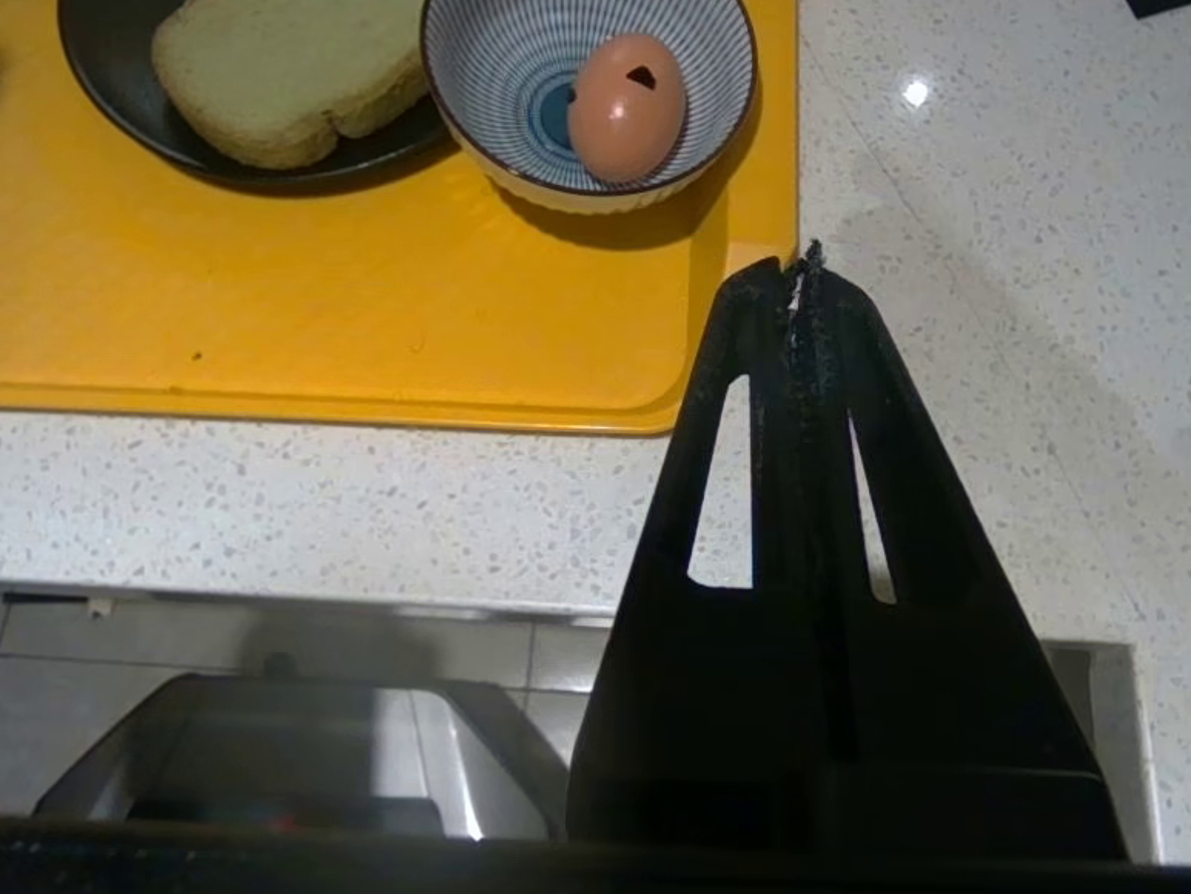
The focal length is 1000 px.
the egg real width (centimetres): 4
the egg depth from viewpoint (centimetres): 34
